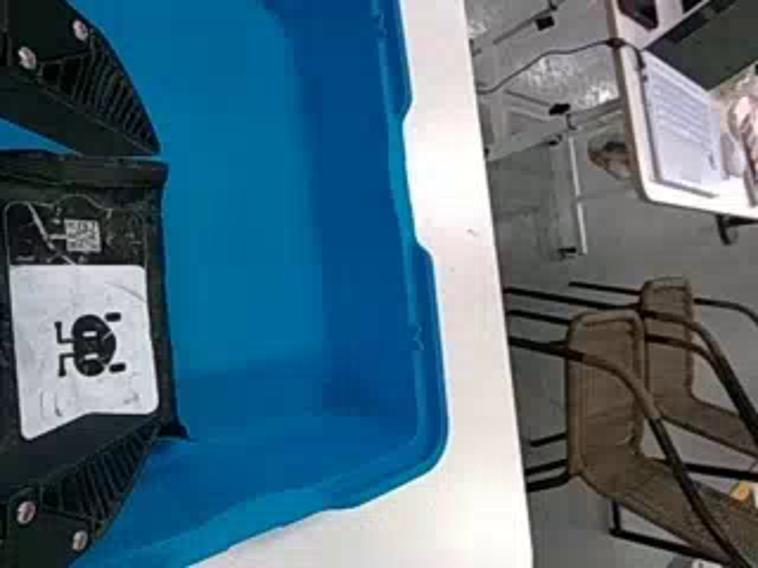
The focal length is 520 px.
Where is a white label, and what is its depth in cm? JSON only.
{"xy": [79, 304], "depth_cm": 20.7}
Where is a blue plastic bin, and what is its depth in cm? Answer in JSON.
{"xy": [271, 76], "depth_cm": 32.5}
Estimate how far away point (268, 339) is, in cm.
30.2
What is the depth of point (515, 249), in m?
1.865
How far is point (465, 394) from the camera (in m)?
0.418
